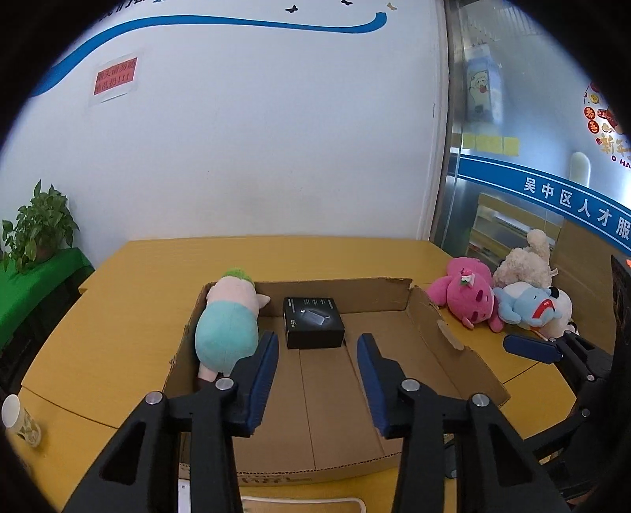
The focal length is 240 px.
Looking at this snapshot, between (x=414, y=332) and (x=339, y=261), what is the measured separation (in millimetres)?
348

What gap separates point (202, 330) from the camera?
0.950 ft

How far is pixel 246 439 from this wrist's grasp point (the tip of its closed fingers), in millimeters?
222

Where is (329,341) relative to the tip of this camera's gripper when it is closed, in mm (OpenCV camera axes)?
(22, 80, 272)

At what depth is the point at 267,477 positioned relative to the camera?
159 mm

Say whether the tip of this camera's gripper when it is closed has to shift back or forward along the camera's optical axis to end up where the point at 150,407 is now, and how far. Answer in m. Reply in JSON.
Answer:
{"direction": "back", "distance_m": 0.075}

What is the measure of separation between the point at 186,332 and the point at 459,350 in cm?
41.2

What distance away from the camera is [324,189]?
86.5 cm

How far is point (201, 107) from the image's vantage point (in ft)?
2.057

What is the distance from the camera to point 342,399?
0.315 metres

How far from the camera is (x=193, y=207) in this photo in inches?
31.30

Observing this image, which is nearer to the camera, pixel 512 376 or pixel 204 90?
pixel 512 376

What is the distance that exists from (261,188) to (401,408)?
85.7 centimetres

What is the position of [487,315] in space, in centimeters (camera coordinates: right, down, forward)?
(38.9, 9.5, 45.0)

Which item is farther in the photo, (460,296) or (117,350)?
(460,296)

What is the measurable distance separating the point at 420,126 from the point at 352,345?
0.895 m

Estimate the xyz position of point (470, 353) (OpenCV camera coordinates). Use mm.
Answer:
(243, 125, 313)

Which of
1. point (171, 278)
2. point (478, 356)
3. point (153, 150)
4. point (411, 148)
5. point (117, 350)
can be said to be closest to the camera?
point (478, 356)

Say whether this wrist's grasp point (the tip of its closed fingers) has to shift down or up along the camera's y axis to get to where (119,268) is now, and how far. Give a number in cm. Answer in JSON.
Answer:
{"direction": "up", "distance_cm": 5.2}

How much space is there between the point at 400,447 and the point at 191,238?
2.995ft

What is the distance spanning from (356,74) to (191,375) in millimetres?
1005

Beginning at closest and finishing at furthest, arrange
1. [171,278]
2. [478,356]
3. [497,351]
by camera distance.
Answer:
[478,356], [497,351], [171,278]

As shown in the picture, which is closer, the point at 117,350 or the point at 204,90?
the point at 117,350

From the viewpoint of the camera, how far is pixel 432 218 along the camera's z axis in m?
0.995

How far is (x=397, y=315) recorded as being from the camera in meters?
0.504

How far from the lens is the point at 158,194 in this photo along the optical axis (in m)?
0.737

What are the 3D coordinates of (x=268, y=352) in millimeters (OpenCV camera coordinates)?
(-20, 33, 97)
